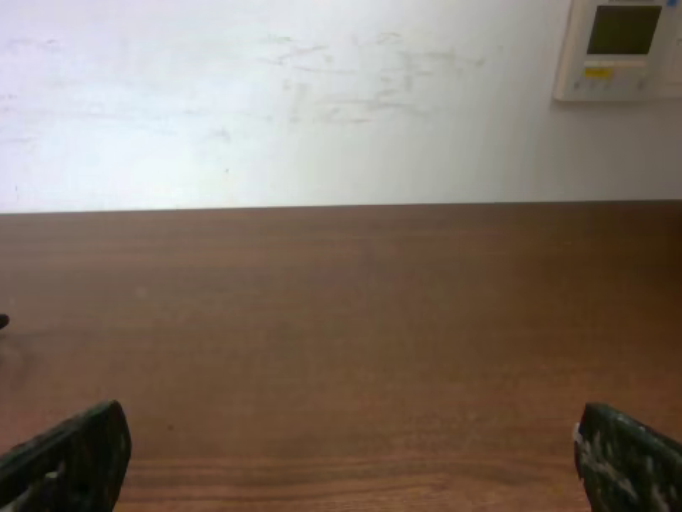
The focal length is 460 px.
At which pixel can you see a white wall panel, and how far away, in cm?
(650, 46), 54.9 cm

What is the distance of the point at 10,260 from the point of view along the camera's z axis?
0.497 m

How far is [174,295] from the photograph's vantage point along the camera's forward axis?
44.1 cm

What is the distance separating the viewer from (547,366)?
14.02 inches

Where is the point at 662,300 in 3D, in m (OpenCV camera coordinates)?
(0.311, 0.043, 0.434)

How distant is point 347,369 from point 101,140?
43.1 centimetres

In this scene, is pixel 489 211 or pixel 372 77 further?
pixel 489 211

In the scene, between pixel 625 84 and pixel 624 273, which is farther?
pixel 625 84

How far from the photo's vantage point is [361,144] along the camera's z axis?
0.593m

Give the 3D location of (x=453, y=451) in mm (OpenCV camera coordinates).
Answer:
(72, 123, 289)

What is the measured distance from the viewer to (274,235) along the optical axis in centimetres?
55.0

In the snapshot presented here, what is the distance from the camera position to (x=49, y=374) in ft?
1.142

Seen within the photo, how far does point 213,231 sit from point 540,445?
0.417 m

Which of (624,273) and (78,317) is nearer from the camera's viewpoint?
(78,317)

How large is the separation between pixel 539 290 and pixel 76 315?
433 millimetres

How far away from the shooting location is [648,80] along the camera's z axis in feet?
1.873

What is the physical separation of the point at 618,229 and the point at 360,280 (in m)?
0.356

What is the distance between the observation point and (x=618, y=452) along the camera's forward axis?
0.078 metres
